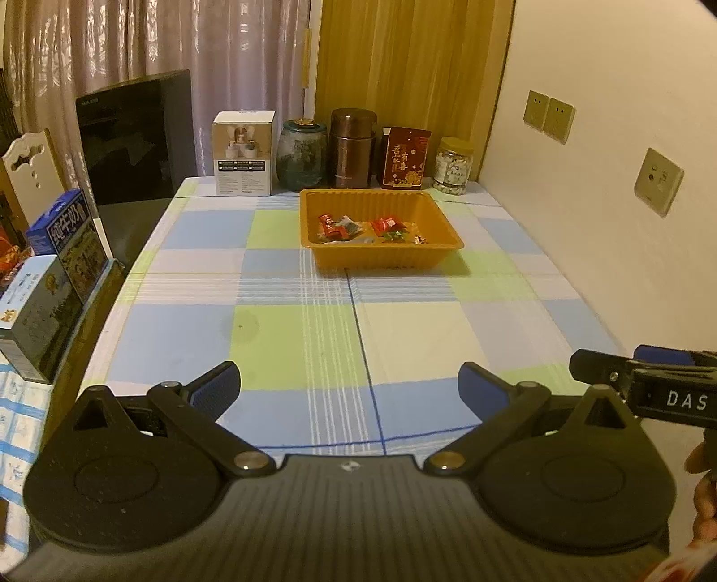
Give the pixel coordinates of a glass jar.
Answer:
[301,155]

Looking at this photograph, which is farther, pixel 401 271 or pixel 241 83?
pixel 241 83

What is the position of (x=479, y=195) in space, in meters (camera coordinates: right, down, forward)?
(0.364, -0.245, 0.865)

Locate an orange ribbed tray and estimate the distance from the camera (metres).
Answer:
(414, 257), 0.555 metres

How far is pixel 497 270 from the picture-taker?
23.77 inches

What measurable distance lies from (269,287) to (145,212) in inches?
27.22

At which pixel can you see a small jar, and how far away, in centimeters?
(454, 166), 79.8 centimeters

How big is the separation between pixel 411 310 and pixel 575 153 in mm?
491

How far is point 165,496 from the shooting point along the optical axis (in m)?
0.044

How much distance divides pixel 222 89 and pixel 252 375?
1.525 meters

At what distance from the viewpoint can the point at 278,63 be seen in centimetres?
129.6

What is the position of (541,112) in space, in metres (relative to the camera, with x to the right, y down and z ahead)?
(0.451, -0.402, 0.615)

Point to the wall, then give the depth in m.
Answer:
(605, 202), 0.481 m

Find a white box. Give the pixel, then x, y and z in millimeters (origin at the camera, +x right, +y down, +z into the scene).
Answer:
(244,152), at (-230, -286, 671)

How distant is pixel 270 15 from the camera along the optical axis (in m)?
1.114

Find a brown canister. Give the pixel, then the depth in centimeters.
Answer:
(353, 148), 73.5 centimeters

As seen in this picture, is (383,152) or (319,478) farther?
(383,152)

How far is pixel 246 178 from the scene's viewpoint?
0.713m

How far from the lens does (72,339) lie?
65.2 centimetres

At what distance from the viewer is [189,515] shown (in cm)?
4.1

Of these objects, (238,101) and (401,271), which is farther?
(238,101)

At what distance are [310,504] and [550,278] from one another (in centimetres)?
69.6

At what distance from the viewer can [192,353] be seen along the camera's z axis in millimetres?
399
